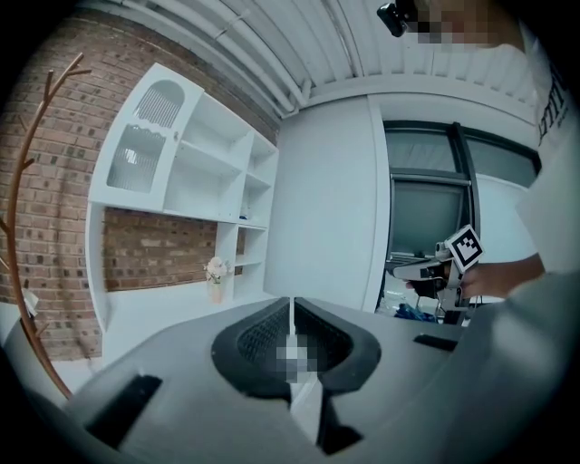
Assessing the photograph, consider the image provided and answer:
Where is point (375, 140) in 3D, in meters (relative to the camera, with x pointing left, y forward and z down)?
(-0.728, 0.940, -0.780)

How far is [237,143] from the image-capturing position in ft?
2.779

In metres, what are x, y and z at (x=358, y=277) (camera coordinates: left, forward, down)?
(-0.521, 0.965, 0.357)

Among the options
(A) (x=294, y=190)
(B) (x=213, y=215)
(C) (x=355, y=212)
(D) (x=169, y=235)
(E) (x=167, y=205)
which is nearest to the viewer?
(E) (x=167, y=205)

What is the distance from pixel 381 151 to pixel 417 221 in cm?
75.3

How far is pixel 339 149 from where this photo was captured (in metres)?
1.111

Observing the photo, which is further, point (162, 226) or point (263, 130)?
point (263, 130)

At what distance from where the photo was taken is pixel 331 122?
116.9 cm

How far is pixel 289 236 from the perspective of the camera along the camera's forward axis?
4.263 ft

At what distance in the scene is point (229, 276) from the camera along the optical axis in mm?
777

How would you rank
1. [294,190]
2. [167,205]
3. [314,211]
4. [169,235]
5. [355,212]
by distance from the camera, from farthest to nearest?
1. [294,190]
2. [314,211]
3. [355,212]
4. [169,235]
5. [167,205]

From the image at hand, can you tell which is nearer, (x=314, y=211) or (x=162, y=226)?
(x=162, y=226)

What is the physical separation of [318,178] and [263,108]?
106.9 centimetres

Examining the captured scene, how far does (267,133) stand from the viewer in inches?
52.97

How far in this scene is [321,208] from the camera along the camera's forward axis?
1.157 m

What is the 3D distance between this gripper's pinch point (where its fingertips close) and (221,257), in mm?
875

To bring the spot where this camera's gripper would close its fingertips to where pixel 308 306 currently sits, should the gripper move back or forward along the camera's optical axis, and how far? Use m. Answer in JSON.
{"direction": "back", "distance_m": 0.020}

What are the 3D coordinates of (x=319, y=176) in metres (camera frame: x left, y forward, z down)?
(-0.262, 1.191, -0.507)

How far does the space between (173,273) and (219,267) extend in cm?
38.7

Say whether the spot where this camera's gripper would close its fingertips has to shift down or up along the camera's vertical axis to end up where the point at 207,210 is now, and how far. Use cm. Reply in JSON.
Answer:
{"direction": "up", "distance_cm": 19.2}

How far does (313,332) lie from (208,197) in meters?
0.980

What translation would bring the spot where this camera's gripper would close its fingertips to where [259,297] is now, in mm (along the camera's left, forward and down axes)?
(229, 799, 419)

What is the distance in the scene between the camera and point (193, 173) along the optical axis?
0.711m

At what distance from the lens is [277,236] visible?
137.1cm

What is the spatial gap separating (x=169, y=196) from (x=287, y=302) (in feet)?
2.908

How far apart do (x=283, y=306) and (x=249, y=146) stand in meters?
0.971

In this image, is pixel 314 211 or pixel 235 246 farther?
pixel 314 211
